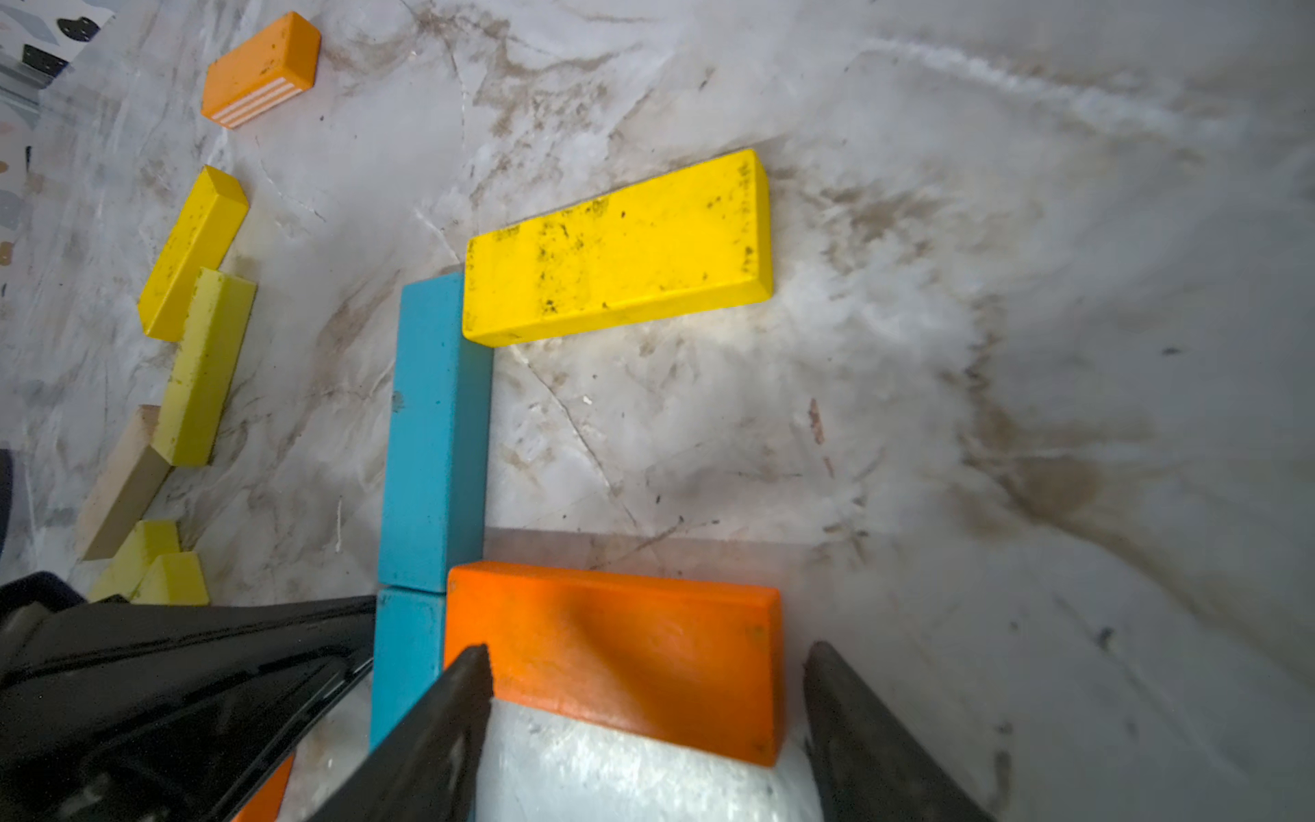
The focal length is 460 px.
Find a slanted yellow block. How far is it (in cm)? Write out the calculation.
Pixel: (221, 303)
Opposite edges: (174, 362), (231, 378)
Size in the image = √((231 − 174)² + (378 − 362)²) = 59 px
Physical size ≈ 2.8 cm
Distance = focal length × physical size / size in the image = 460 × 2.8 / 59 = 21.8 cm
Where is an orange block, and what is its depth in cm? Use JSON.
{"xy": [641, 655], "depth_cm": 10.0}
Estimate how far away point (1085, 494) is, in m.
0.082
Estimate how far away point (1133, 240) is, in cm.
8.3
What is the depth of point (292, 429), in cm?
20.0
